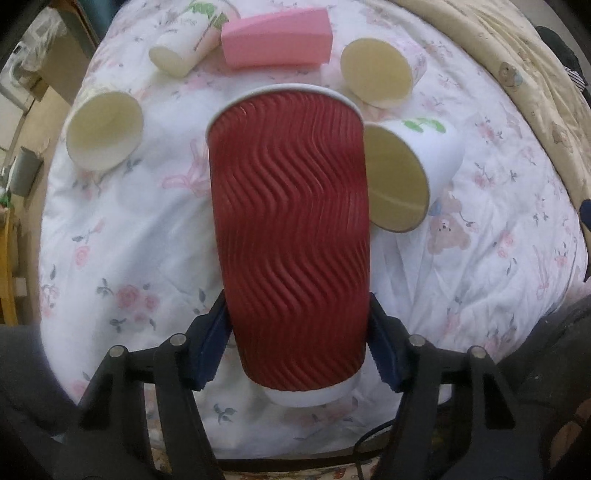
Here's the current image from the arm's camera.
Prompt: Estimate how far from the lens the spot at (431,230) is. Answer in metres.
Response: 0.155 metres

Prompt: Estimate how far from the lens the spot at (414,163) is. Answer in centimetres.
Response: 9.7 centimetres

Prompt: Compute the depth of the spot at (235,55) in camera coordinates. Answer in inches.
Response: 6.0 inches

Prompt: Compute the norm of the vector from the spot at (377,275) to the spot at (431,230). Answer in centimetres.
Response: 5.9 centimetres

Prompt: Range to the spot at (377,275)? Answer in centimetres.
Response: 14.9 centimetres

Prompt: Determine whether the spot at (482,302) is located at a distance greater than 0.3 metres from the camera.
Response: nope

